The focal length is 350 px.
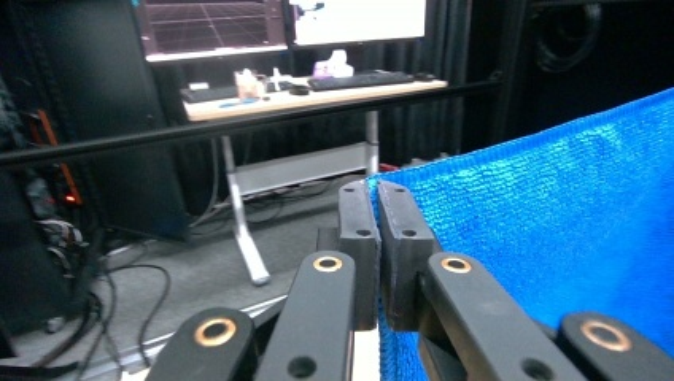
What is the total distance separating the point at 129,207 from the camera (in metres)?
1.57

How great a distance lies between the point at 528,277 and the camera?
0.19 metres

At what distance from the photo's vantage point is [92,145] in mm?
843

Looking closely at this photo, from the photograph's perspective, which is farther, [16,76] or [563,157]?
[16,76]

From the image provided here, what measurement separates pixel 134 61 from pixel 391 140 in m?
1.63

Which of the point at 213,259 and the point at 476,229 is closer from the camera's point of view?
the point at 476,229

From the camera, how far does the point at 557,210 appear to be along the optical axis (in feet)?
0.61

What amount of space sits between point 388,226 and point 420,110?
8.127ft

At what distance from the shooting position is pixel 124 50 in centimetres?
121.8

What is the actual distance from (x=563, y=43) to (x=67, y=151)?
1.57 meters

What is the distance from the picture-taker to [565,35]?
121.2 centimetres

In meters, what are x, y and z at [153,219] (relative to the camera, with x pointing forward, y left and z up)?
(1.535, 0.822, -0.130)

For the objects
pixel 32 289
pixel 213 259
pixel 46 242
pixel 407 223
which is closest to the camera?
pixel 407 223

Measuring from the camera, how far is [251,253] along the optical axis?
1602mm

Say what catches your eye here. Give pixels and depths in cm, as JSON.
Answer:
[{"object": "keyboard", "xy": [318, 83], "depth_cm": 138.1}]

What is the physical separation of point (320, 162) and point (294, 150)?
37.0cm

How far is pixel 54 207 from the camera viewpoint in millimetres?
1511

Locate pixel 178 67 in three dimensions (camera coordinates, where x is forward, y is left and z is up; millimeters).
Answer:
(1365, 630, 492)
